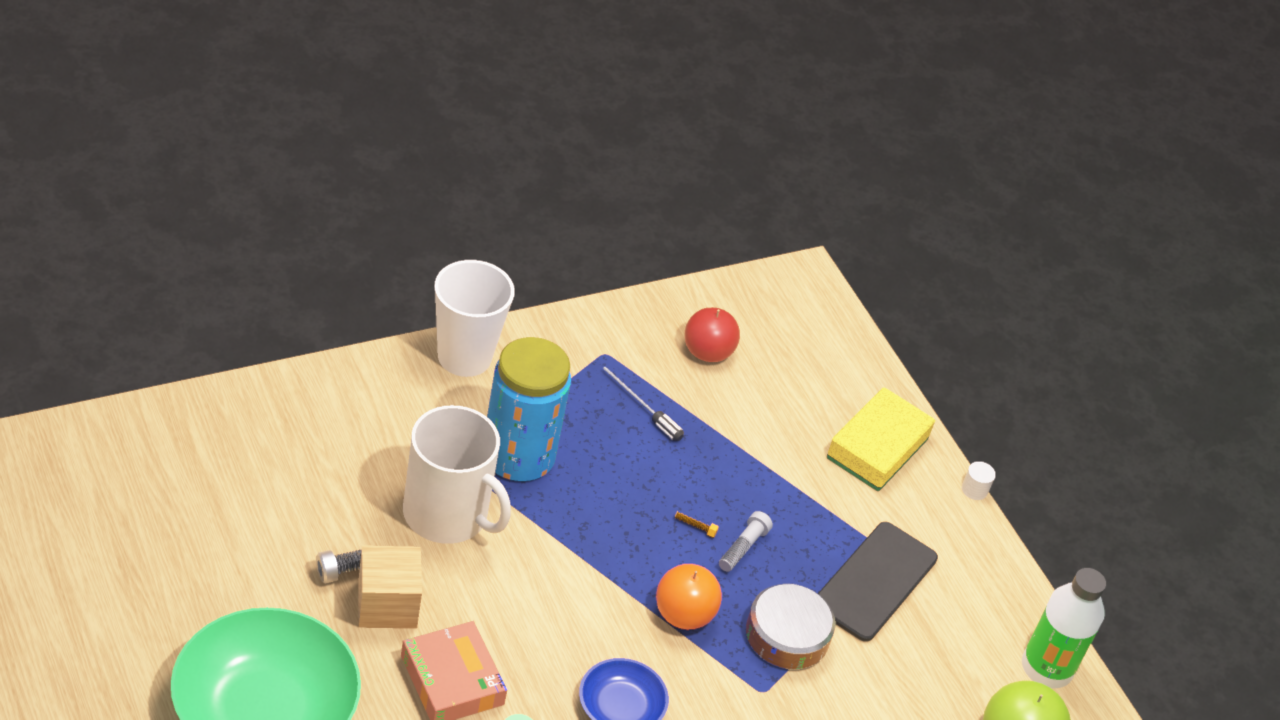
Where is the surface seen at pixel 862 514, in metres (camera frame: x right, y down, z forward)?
(0.234, 0.163, 2.312)

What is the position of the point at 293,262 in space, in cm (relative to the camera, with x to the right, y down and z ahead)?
(-56.2, -15.8, 356.6)

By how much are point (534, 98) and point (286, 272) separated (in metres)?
0.638

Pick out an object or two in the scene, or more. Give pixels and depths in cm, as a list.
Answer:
- box [453, 672]: 206.2 cm
- mug [449, 492]: 214.1 cm

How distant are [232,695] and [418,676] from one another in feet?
0.564

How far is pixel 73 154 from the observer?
11.996ft

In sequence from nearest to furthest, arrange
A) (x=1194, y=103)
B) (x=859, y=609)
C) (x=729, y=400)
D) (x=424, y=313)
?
1. (x=859, y=609)
2. (x=729, y=400)
3. (x=424, y=313)
4. (x=1194, y=103)

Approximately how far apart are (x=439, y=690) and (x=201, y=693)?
8.59 inches

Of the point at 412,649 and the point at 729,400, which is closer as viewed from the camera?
the point at 412,649

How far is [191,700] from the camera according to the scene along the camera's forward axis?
79.01 inches

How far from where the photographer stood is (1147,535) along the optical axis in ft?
11.323

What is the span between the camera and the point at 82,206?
3.577m

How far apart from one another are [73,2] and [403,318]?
3.093 ft

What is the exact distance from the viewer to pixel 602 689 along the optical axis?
82.81 inches

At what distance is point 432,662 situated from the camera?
2.066 metres

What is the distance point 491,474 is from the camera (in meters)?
2.159

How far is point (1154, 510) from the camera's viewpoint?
11.451 feet

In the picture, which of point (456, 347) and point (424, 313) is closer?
point (456, 347)
